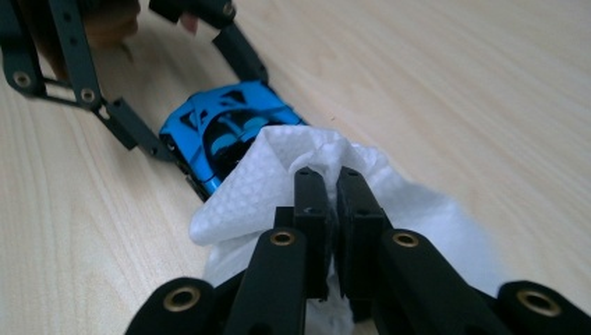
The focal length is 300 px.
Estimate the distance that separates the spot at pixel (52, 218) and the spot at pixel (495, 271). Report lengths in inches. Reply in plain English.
roughly 8.2 in
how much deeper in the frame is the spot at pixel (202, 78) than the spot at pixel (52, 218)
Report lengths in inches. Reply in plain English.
About 2.3 in.
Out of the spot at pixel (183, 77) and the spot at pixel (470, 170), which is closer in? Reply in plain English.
That's the spot at pixel (470, 170).
